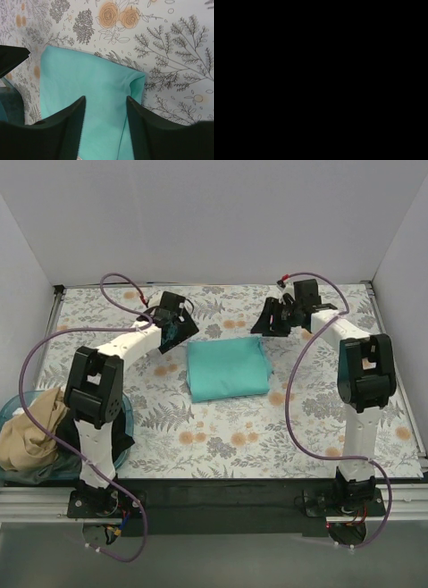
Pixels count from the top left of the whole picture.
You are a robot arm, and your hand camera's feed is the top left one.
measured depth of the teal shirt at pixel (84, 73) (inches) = 9.4
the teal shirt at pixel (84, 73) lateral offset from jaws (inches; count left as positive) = 1.6
